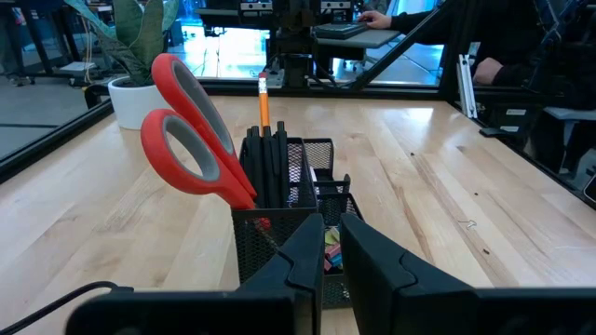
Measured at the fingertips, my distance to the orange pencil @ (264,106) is 7.2 inches.
